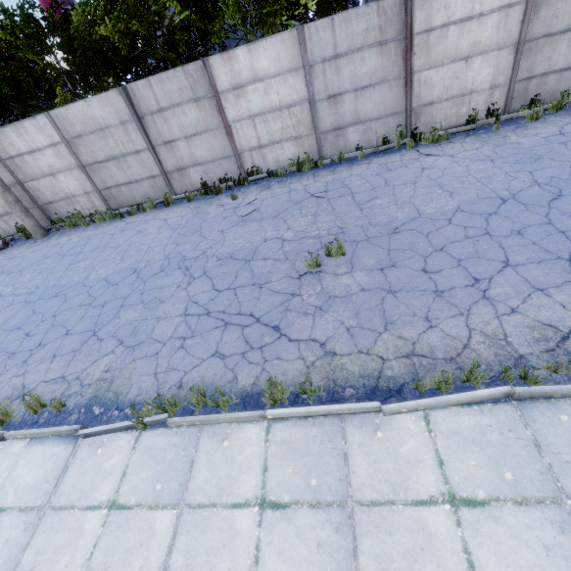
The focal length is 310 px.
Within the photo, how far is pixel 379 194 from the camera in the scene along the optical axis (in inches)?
327

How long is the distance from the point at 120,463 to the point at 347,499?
123 inches

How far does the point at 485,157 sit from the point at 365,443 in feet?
27.0

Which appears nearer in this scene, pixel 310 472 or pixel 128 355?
pixel 310 472

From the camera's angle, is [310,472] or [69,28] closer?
[310,472]

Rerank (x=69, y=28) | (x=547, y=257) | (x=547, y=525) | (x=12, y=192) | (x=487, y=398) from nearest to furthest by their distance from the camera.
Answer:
(x=547, y=525)
(x=487, y=398)
(x=547, y=257)
(x=12, y=192)
(x=69, y=28)

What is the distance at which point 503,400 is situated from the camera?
374 cm

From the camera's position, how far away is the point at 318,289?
19.9 ft

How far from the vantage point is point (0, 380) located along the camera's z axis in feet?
20.8

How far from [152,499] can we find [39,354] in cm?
481

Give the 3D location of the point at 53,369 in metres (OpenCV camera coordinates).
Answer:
(-4.67, 1.70, 6.17)

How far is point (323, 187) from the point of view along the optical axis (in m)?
9.40

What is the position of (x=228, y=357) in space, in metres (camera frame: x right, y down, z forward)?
(-0.97, 1.24, 5.29)

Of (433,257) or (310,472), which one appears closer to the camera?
(310,472)

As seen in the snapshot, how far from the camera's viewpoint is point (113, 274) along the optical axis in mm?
8618

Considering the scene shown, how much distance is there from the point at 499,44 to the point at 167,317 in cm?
1139

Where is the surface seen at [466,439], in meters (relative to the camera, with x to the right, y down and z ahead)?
(2.03, 1.73, 3.52)

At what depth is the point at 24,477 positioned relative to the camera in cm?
445

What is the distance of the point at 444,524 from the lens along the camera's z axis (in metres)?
3.01

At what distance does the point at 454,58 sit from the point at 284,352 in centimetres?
983

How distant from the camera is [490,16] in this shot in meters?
8.51

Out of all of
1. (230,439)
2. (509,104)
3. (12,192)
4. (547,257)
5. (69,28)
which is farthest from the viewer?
(69,28)

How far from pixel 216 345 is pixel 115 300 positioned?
3630 mm
